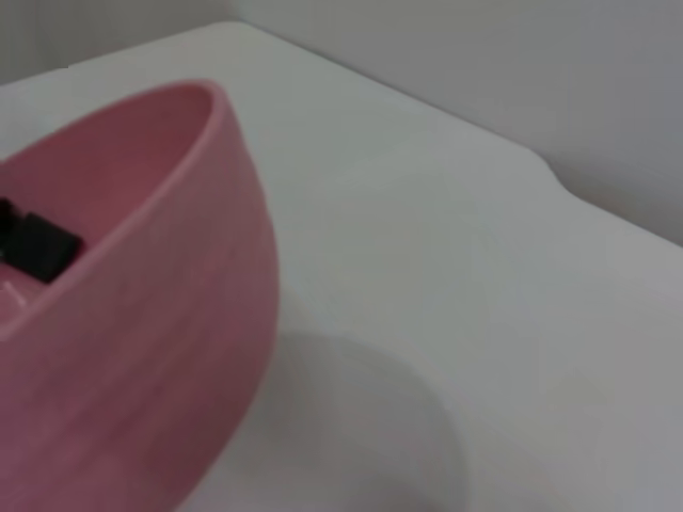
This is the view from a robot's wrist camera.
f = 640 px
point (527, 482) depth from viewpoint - 0.233 m
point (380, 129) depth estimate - 0.454 m
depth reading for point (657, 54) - 0.318 m
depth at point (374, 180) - 0.401 m
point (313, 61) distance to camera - 0.559 m
